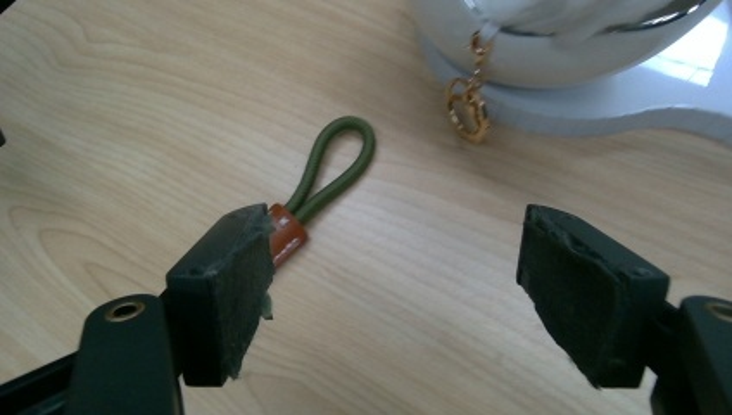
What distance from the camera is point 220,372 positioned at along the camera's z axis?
0.07m

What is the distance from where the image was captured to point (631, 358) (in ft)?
0.22

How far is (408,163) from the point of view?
198 millimetres

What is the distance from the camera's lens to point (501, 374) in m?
0.16

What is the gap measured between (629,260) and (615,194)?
0.13m

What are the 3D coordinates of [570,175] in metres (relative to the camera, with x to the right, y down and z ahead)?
(0.102, -0.016, 0.186)

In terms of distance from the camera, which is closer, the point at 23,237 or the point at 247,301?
the point at 247,301

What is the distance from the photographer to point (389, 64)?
22.5cm

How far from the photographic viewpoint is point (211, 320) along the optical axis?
66mm

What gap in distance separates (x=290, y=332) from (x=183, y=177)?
4.27 inches

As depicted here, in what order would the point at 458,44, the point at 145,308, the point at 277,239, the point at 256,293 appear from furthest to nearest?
the point at 277,239 → the point at 458,44 → the point at 256,293 → the point at 145,308

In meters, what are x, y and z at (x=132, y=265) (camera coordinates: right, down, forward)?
(-0.121, 0.030, 0.194)

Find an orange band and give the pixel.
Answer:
[287,234]

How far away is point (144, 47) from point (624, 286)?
30.0 centimetres

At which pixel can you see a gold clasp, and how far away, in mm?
[466,97], 169 mm

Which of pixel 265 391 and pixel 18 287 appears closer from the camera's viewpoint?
pixel 265 391

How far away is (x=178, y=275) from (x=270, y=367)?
120 mm

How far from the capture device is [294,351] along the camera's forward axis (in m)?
0.17

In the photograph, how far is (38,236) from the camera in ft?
0.68
